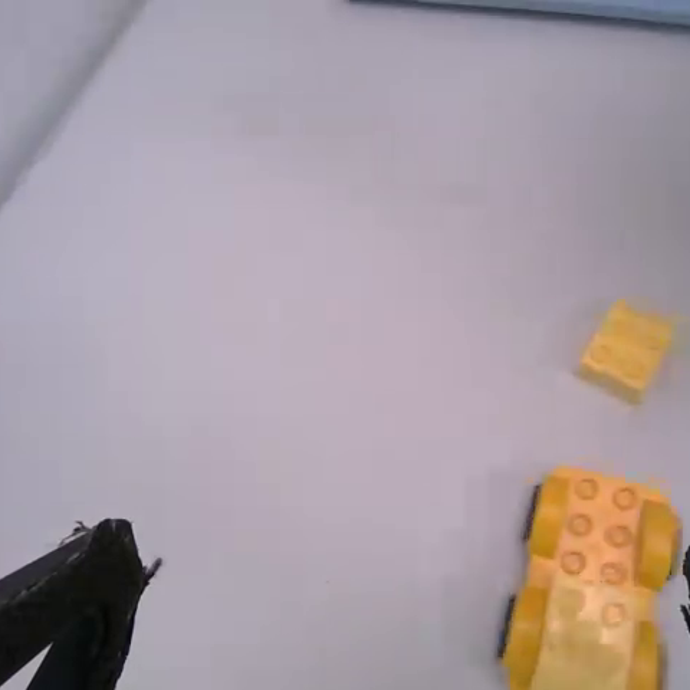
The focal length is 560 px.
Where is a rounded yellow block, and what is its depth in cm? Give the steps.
Location: (549, 513)
Endpoints: (540, 554), (559, 478)
Size in the image = sqrt((559 - 540)^2 + (554 - 478)^2) = 78 px
Real size ≈ 3.4 cm
Distance from the camera = focal length * real size / size in the image = 560 * 3.4 / 78 = 24.4 cm
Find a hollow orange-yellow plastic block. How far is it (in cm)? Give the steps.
Location: (623, 355)
Endpoints: (607, 389), (645, 312)
Size in the image = sqrt((645 - 607)^2 + (389 - 312)^2) = 86 px
Real size ≈ 4.3 cm
Distance from the camera = focal length * real size / size in the image = 560 * 4.3 / 86 = 28.0 cm
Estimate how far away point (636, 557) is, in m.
0.22
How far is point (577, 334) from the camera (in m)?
0.30
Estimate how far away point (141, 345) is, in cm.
33.9
